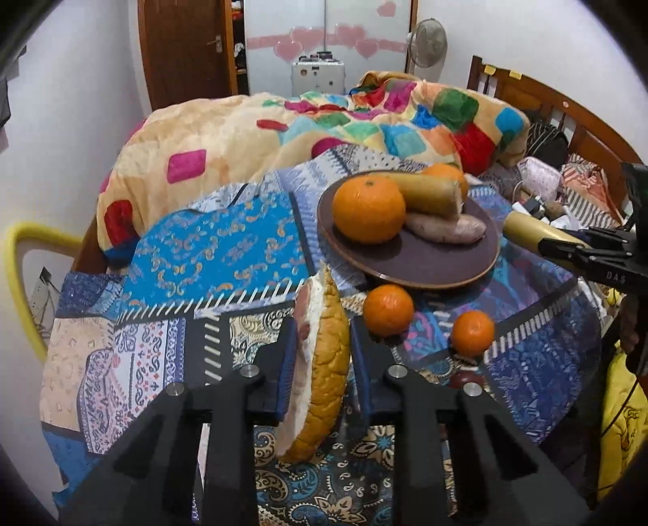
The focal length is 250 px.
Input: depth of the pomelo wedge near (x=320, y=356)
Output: 10.1 centimeters
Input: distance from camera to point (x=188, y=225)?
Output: 25.7 centimeters
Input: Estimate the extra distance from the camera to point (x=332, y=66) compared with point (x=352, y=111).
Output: 42.3 centimeters
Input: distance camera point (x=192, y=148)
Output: 45.8 centimeters
